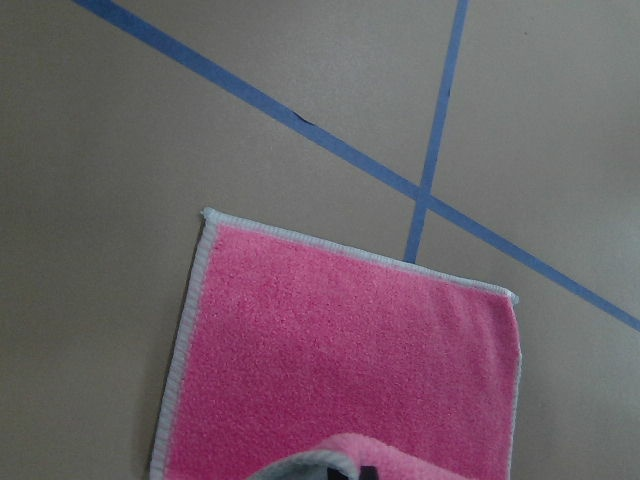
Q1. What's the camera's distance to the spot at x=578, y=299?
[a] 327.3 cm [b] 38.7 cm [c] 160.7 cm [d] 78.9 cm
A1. b

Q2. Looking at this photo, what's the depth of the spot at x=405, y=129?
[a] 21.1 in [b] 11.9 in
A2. b

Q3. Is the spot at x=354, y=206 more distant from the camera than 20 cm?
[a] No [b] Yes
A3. b

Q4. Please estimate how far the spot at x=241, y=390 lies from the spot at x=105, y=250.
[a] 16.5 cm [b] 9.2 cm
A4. b

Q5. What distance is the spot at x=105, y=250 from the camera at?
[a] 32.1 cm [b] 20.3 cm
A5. b

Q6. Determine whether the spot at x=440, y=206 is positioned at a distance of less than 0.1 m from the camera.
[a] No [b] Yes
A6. a

